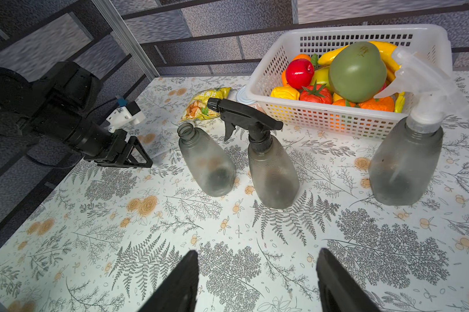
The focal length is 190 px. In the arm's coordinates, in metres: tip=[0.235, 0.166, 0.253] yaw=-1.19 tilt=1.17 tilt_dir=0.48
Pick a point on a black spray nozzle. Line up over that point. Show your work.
Black spray nozzle: pixel (239, 114)
Going straight down, the gripper lands at: (298, 302)
Offset right in the picture ≈ -0.033 m
Offset up in the picture ≈ 0.157 m
Picture right, in the arm's axes = (cos(yaw), sin(yaw)) = (cos(-1.19), sin(-1.19)) = (0.372, -0.928)
Picture up, in the arm's axes = (-sin(yaw), cos(yaw)) = (0.928, 0.372)
Move = offset right * picture right + offset up * picture up = -0.033 * (0.372, -0.928) + 0.157 * (0.928, 0.372) = (0.133, 0.089) m
New position = tip + move = (0.235, 0.166) + (0.133, 0.089) = (0.368, 0.255) m
Length of the move = sqrt(0.133^2 + 0.089^2) = 0.160 m
Lined up before moving (within 0.02 m)? 0.160 >= 0.02, so no
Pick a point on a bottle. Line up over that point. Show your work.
Bottle: pixel (275, 179)
Going straight down, the gripper lands at: (298, 302)
Offset right in the picture ≈ -0.009 m
Offset up in the picture ≈ 0.135 m
Picture right, in the arm's axes = (cos(yaw), sin(yaw)) = (cos(-1.19), sin(-1.19)) = (0.372, -0.928)
Picture up, in the arm's axes = (-sin(yaw), cos(yaw)) = (0.928, 0.372)
Move = offset right * picture right + offset up * picture up = -0.009 * (0.372, -0.928) + 0.135 * (0.928, 0.372) = (0.122, 0.059) m
New position = tip + move = (0.235, 0.166) + (0.122, 0.059) = (0.357, 0.225) m
Length of the move = sqrt(0.122^2 + 0.059^2) = 0.136 m
Lined up before moving (within 0.02 m)? 0.136 >= 0.02, so no
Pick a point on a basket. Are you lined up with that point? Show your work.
Basket: pixel (348, 120)
Going straight down, the gripper lands at: (298, 302)
Offset right in the picture ≈ 0.130 m
Offset up in the picture ≈ 0.247 m
Picture right, in the arm's axes = (cos(yaw), sin(yaw)) = (cos(-1.19), sin(-1.19)) = (0.372, -0.928)
Picture up, in the arm's axes = (-sin(yaw), cos(yaw)) = (0.928, 0.372)
Move = offset right * picture right + offset up * picture up = 0.130 * (0.372, -0.928) + 0.247 * (0.928, 0.372) = (0.278, -0.029) m
New position = tip + move = (0.235, 0.166) + (0.278, -0.029) = (0.513, 0.137) m
Length of the move = sqrt(0.278^2 + (-0.029)^2) = 0.280 m
Lined up (within 0.02 m)? 0.280 >= 0.02, so no
